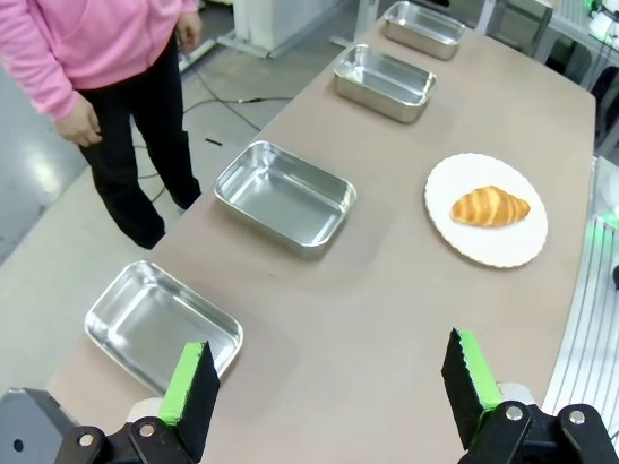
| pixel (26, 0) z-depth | 52.3 centimetres |
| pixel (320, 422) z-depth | 46.3 centimetres |
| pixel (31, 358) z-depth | 129.1 centimetres |
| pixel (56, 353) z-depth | 131.4 centimetres |
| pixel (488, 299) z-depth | 56.5 centimetres |
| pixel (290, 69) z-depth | 216.2 centimetres |
